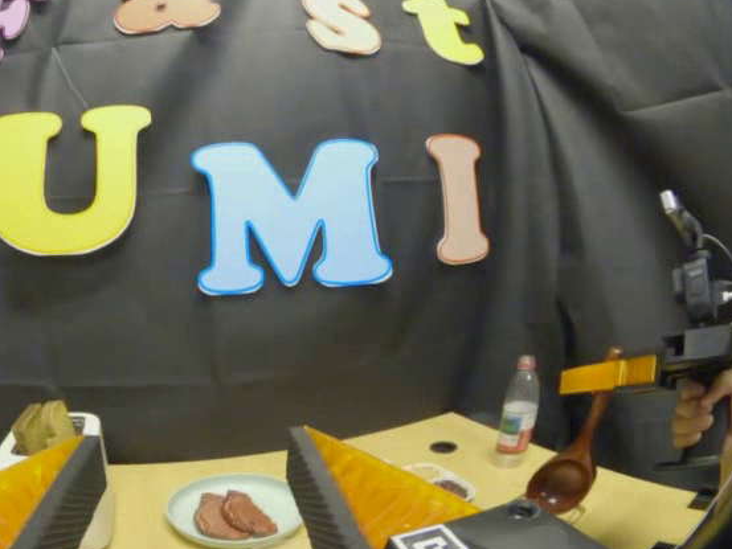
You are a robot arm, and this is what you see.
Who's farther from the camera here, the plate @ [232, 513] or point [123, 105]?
point [123, 105]
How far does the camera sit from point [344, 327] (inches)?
33.7 in
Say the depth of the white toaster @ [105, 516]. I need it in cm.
41.8 cm
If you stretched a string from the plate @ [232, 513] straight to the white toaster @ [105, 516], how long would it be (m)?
0.188 m
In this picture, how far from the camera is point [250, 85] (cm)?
76.3 cm
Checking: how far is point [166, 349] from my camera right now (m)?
0.697 m
